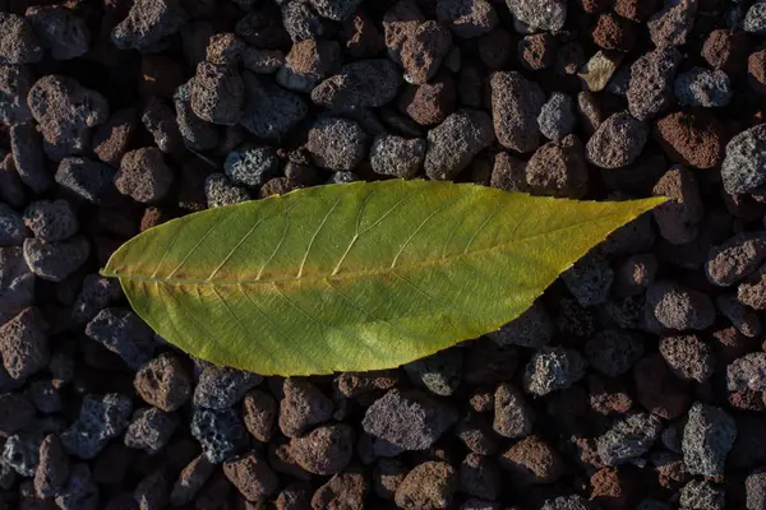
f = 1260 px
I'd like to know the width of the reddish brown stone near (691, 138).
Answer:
1 cm.
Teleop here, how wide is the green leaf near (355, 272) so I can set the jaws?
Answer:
4 cm.
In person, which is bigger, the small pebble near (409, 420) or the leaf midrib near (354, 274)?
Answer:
The leaf midrib.
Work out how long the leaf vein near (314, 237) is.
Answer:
2 cm.
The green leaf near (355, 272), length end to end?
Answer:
11 cm.
